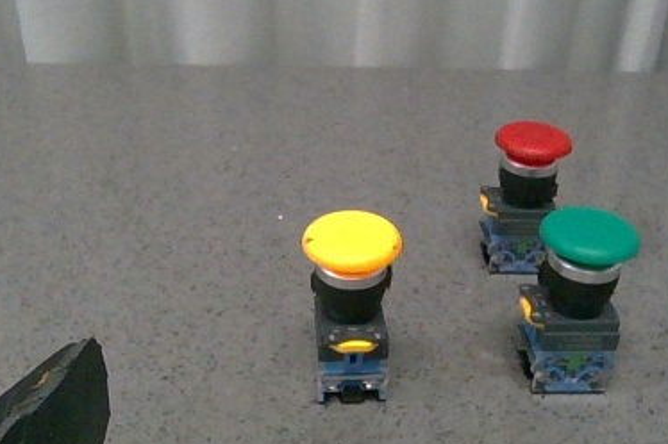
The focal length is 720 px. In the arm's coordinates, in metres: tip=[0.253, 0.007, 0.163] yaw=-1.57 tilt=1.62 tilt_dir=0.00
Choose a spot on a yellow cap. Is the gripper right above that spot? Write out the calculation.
Yellow cap: at (343, 241)
Spot straight below the gripper: below the image
Error right in the image ≈ 0.002 m
Error up in the image ≈ 0.160 m
Image right, in the arm's axes = (cos(yaw), sin(yaw)) = (cos(-1.57), sin(-1.57)) = (0.001, -1.000)
Image up, in the arm's axes = (-sin(yaw), cos(yaw)) = (1.000, 0.001)
Move = error right × image right + error up × image up = 0.002 × (0.001, -1.000) + 0.160 × (1.000, 0.001) = (0.160, -0.002) m
Goal = tip + move = (0.253, 0.007) + (0.160, -0.002) = (0.413, 0.005) m
Distance to move = √(0.160² + (-0.002)²) = 0.160 m
Lined up (within 0.02 m)? 0.160 ≥ 0.02, so no
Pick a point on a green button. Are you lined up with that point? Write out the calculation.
Green button: at (593, 239)
Spot straight below the gripper: below the image
Error right in the image ≈ 0.100 m
Error up in the image ≈ 0.159 m
Image right, in the arm's axes = (cos(yaw), sin(yaw)) = (cos(-1.57), sin(-1.57)) = (0.001, -1.000)
Image up, in the arm's axes = (-sin(yaw), cos(yaw)) = (1.000, 0.001)
Move = error right × image right + error up × image up = 0.100 × (0.001, -1.000) + 0.159 × (1.000, 0.001) = (0.159, -0.100) m
Goal = tip + move = (0.253, 0.007) + (0.159, -0.100) = (0.412, -0.093) m
Distance to move = √(0.159² + (-0.100)²) = 0.188 m
Lined up (within 0.02 m)? 0.188 ≥ 0.02, so no
